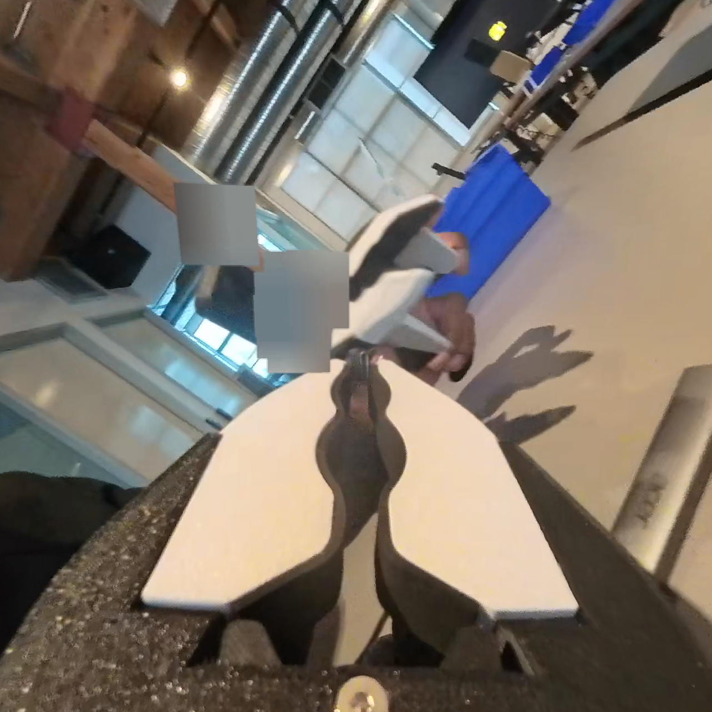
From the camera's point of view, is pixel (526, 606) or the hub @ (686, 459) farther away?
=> Farther: the hub @ (686, 459)
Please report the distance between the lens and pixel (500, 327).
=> Pixel (500, 327) sits about 443 mm away.
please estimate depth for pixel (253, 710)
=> The camera is 45 mm from pixel (253, 710).
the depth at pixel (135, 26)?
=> Roughly 2927 mm.
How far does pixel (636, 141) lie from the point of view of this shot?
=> Somewhere near 469 mm.
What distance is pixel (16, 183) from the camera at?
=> That's 3085 mm.
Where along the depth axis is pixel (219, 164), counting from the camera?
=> Depth: 4930 mm.
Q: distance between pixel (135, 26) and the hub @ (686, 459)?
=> About 3720 mm apart.
